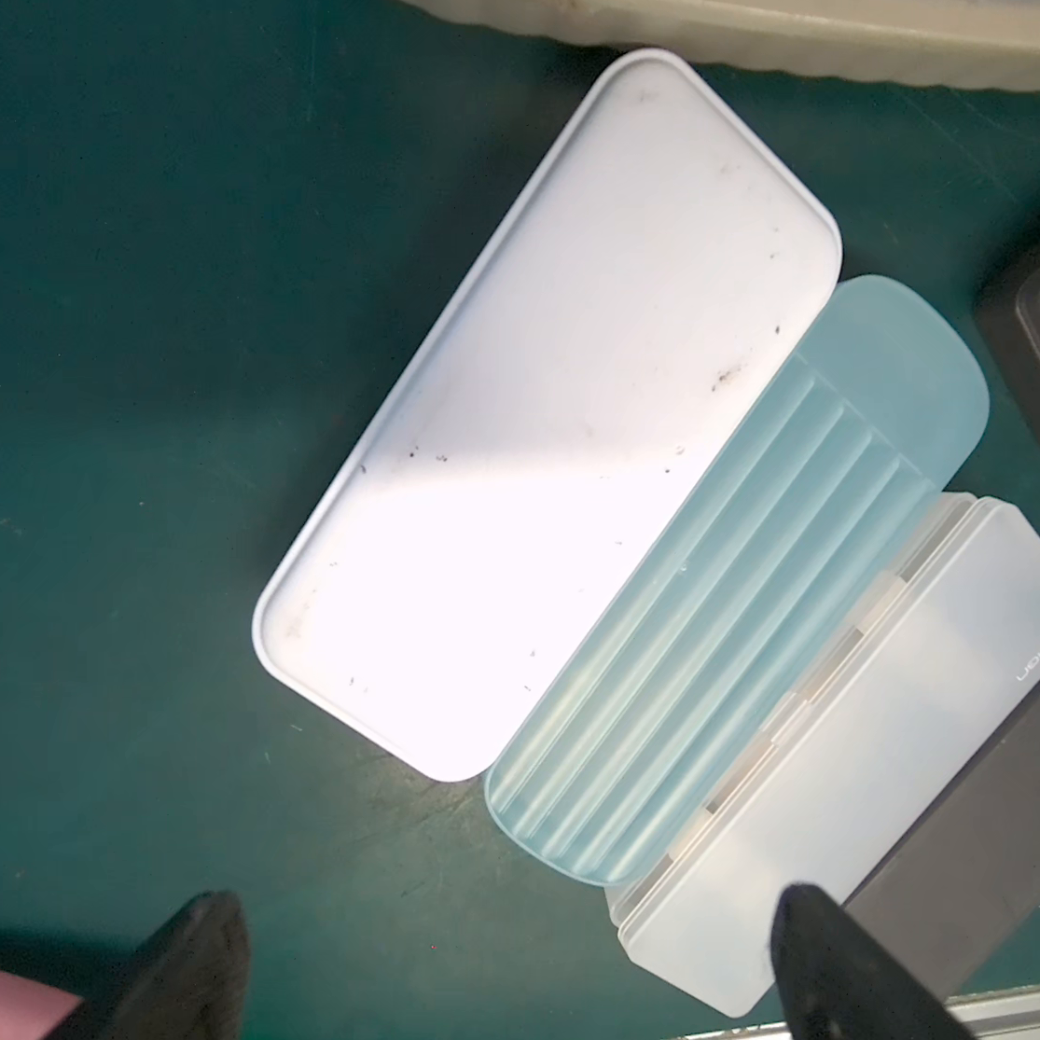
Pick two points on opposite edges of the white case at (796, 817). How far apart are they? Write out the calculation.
Physical span ≈ 20.2 cm
Edges: (662, 976), (1036, 535)
Span in the image = sqrt((1036 - 662)^2 + (976 - 535)^2) = 578 px
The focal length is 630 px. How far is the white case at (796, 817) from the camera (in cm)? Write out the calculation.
Depth = focal length * physical span / span in the image = 630 * 20.2 / 578 = 22.0 cm
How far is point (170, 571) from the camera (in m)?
0.20
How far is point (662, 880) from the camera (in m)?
0.23
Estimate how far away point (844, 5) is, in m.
0.14
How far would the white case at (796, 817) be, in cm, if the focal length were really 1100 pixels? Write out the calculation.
Depth = focal length * physical span / span in the image = 1100 * 20.2 / 578 = 38.4 cm
